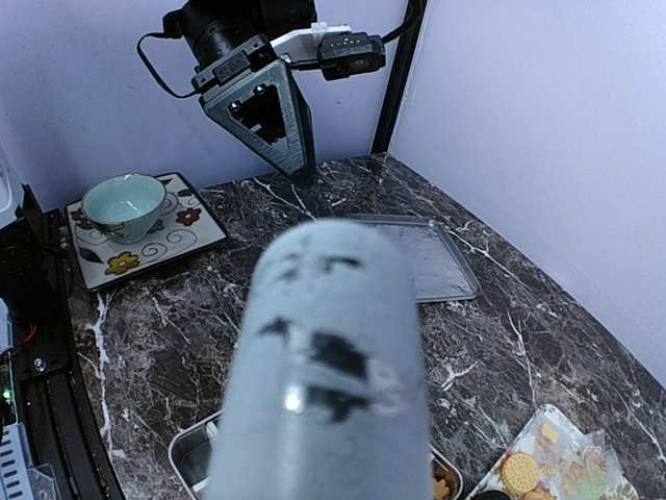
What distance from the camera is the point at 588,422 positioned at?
347 mm

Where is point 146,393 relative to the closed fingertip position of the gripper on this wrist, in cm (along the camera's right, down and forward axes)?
(-17.7, 9.0, 21.2)

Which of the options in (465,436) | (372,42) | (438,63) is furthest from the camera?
(438,63)

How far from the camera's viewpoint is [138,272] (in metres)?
0.401

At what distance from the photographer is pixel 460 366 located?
398 millimetres

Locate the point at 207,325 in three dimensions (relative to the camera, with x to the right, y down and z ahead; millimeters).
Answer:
(-132, 85, 385)

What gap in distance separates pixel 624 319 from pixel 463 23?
0.647 meters

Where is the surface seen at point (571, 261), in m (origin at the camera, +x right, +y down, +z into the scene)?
(0.461, 0.021, 0.551)

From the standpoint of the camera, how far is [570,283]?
0.562m

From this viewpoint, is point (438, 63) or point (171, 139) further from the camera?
point (438, 63)

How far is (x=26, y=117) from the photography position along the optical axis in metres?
0.370

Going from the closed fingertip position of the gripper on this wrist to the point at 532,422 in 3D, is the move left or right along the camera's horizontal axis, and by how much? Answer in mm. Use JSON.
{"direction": "right", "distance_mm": 243}

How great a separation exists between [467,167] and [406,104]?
0.700 ft

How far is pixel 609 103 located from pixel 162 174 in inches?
30.41

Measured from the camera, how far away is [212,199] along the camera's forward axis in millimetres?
564

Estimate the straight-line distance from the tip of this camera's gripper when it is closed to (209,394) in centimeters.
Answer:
27.2

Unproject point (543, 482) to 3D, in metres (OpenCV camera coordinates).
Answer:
(0.242, 0.255, 0.282)

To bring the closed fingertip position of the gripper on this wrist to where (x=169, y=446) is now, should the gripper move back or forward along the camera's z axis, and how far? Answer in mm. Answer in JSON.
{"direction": "back", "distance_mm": 21}

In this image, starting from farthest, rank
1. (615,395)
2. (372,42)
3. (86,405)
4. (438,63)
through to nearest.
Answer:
1. (438,63)
2. (615,395)
3. (86,405)
4. (372,42)

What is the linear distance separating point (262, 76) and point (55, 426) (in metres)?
0.367

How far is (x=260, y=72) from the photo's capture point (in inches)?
8.50

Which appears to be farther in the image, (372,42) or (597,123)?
(597,123)

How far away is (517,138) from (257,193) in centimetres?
49.1

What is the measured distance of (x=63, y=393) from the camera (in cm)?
27.6

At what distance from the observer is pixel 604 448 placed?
0.294m

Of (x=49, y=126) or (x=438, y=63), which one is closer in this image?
(x=49, y=126)

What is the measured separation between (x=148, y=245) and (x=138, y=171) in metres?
0.180
